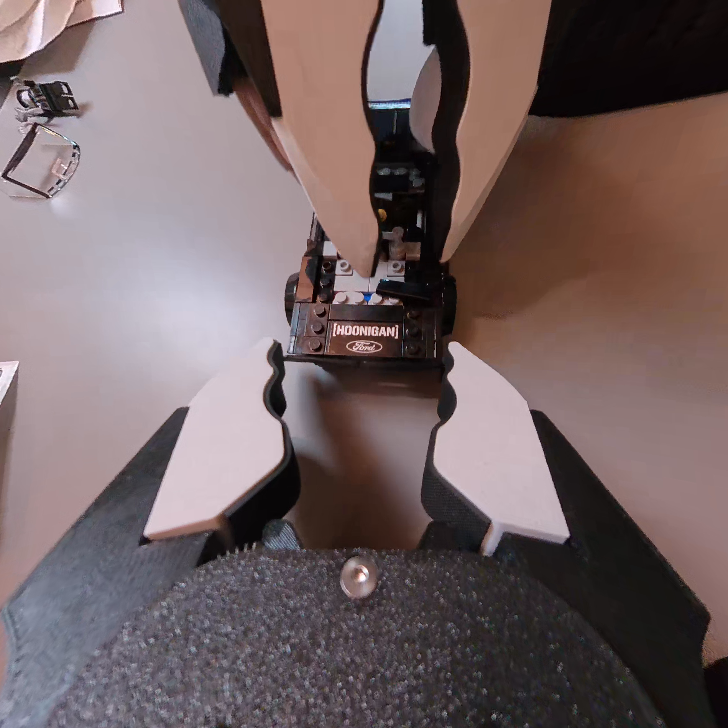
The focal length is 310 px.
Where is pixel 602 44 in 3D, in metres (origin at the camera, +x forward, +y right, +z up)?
(0.181, 0.139, 0.187)

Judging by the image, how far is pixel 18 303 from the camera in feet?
0.605

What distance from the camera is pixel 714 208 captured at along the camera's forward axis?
6.48 inches

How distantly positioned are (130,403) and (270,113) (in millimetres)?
152

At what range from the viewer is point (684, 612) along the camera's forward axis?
0.049 m

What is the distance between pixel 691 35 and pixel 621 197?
0.344 feet

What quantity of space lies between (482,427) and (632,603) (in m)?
0.041

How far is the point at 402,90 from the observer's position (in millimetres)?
213

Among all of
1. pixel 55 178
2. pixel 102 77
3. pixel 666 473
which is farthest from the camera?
pixel 102 77

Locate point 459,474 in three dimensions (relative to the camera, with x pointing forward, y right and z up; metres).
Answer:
(0.070, 0.022, -0.025)

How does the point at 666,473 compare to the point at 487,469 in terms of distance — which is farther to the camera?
the point at 666,473

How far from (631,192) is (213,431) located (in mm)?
238

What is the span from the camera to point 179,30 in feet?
0.840

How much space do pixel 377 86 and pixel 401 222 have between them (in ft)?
0.466

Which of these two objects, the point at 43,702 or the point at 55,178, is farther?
the point at 55,178

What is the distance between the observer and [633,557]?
0.184 feet

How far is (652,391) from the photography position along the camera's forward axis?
14.0 cm

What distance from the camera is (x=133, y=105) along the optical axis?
0.231 meters

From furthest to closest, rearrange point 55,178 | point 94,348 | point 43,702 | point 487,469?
point 55,178, point 94,348, point 487,469, point 43,702

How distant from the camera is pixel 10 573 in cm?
13.8

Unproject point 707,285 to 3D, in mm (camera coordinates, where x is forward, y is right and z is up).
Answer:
(152, 170, 39)

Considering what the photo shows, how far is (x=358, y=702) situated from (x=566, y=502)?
0.052m

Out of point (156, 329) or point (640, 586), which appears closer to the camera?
point (640, 586)
